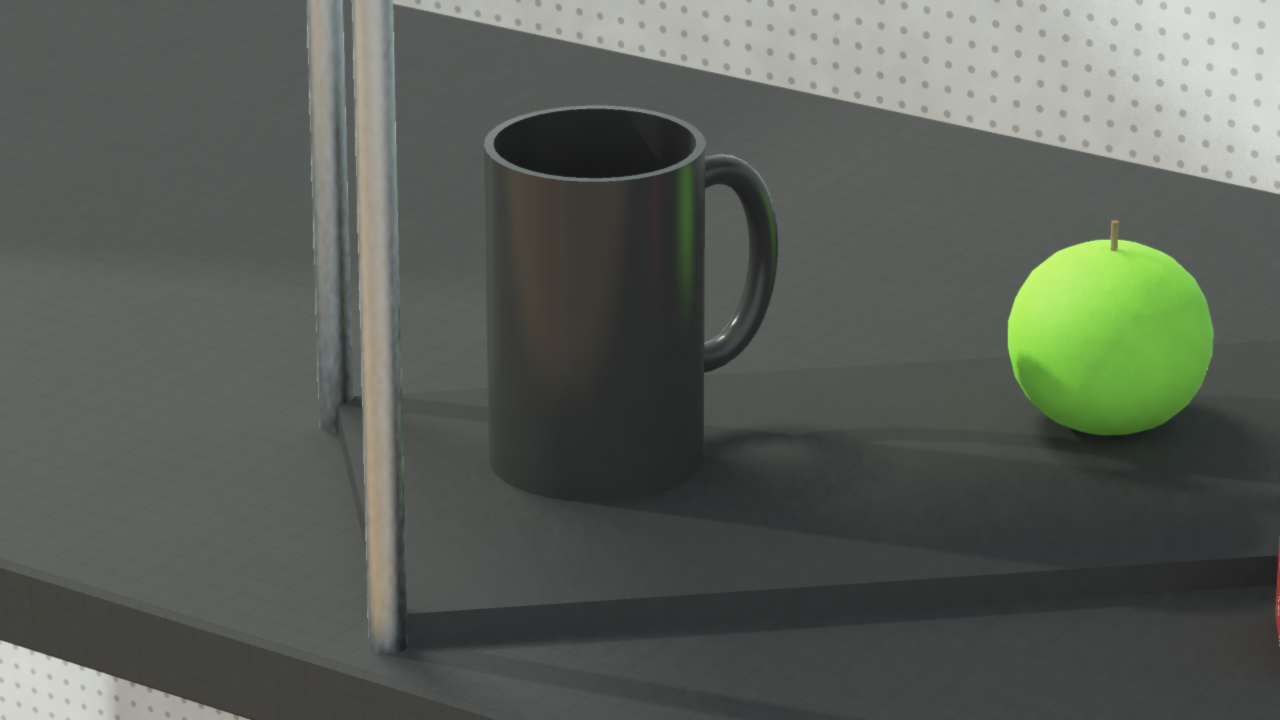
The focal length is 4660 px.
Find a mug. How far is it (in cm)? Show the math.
Location: (607, 298)
Endpoints: (629, 107), (635, 498)
Size in pixels = sqrt((635 - 629)^2 + (498 - 107)^2) = 391 px
Actual size: about 13.0 cm
Depth = focal length * actual size / size in pixels = 4660 * 13.0 / 391 = 154.9 cm
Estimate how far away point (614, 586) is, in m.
1.47
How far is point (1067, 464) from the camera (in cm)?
155.2
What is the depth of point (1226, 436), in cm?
157.3
